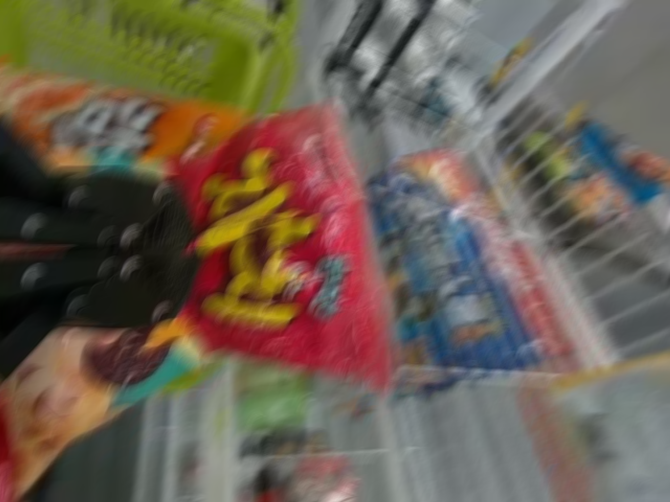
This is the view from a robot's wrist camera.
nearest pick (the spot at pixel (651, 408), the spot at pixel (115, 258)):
the spot at pixel (115, 258)
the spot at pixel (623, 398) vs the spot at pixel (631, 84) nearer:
the spot at pixel (623, 398)
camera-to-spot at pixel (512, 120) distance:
136.7 cm
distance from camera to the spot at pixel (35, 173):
9.4 cm
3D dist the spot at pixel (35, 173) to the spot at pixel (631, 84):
213.8 cm
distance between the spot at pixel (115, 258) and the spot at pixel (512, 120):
146.8 cm
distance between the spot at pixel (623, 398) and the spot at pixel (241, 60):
39.7 cm
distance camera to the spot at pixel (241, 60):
35.4 cm
